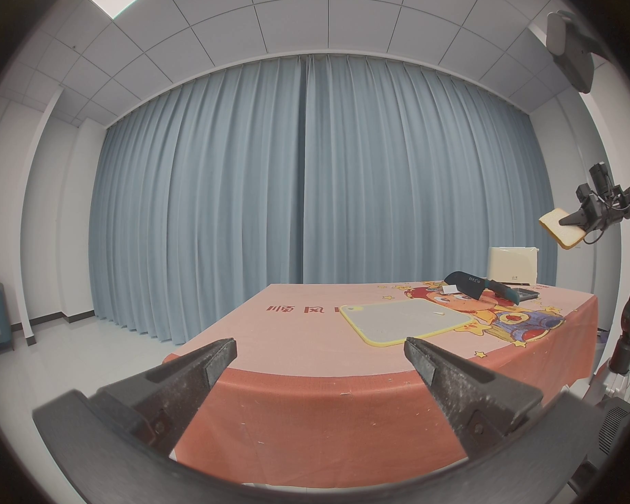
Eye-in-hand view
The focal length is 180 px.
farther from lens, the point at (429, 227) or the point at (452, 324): The point at (429, 227).
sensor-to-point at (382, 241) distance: 119.5 centimetres.
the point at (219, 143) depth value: 123.7 centimetres.
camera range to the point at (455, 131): 114.1 centimetres.
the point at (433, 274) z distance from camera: 118.5 centimetres.
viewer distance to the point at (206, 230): 126.4 centimetres.
